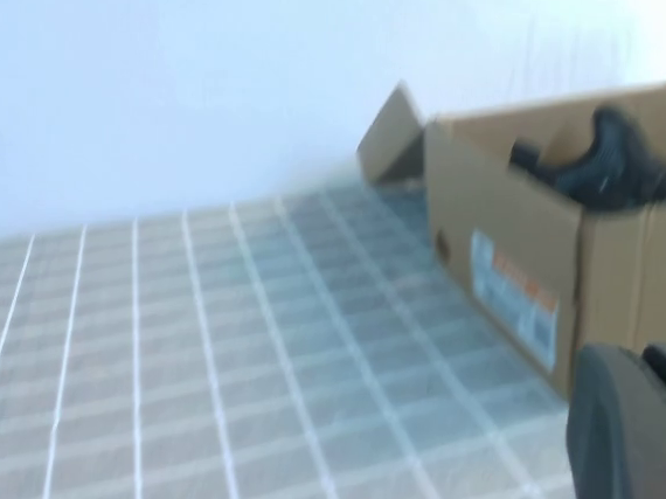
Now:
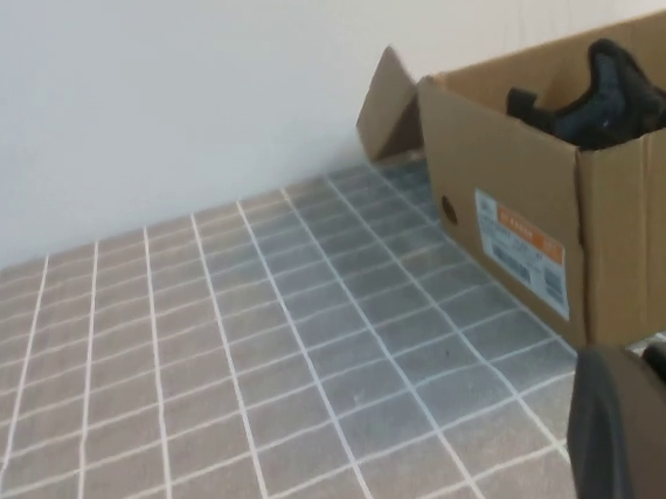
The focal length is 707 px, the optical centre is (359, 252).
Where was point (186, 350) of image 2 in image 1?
[167, 346]
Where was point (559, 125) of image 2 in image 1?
[559, 180]
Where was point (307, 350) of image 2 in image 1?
[290, 363]
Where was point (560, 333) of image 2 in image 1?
[544, 377]
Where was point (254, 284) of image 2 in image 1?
[240, 290]
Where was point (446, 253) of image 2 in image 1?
[436, 284]
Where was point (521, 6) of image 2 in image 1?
[532, 58]
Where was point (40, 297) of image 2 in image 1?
[21, 276]
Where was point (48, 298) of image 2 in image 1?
[29, 278]
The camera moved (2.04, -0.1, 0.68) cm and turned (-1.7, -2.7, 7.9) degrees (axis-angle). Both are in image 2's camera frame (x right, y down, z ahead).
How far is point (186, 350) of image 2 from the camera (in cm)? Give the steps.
Same point in image 1: (167, 346)
Lens distortion: small
With the camera's turn undone = (167, 346) rotated by (1.7, 2.7, -7.9) degrees = (216, 347)
Disparity in x = 216 - 186 = 30 px
Pixels from centre = 216 - 359 = -143 px
Depth = (focal length · move right - pixels from centre · move ahead) / disparity = (707 · 2.04 - (-143) · 0.68) / 30 = (1442.28 - (-97.24)) / 30 = 1539.52 / 30 = 51.3 cm
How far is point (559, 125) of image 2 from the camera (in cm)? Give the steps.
Same point in image 1: (559, 180)
Lens distortion: small
With the camera's turn undone = (559, 180) rotated by (1.7, 2.7, -7.9) degrees = (583, 128)
Disparity in x = 583 - 559 = 24 px
Pixels from centre = 583 - 359 = 224 px
Depth = (focal length · move right - pixels from centre · move ahead) / disparity = (707 · 2.04 - 224 · 0.68) / 24 = (1442.28 - 152.32) / 24 = 1289.96 / 24 = 53.7 cm
